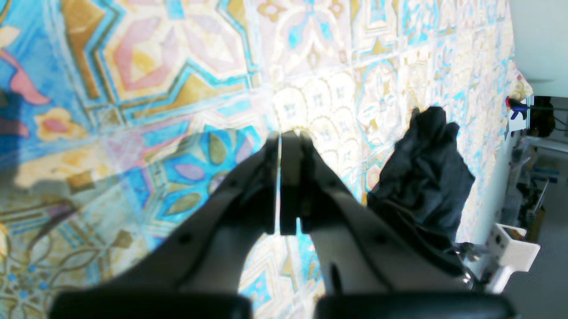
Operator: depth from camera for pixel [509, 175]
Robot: 0.960 m
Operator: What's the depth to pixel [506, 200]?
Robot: 1.006 m
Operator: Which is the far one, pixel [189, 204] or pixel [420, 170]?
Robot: Pixel [420, 170]
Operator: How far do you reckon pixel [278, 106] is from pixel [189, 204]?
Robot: 0.080 m
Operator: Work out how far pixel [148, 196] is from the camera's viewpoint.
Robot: 0.115 m
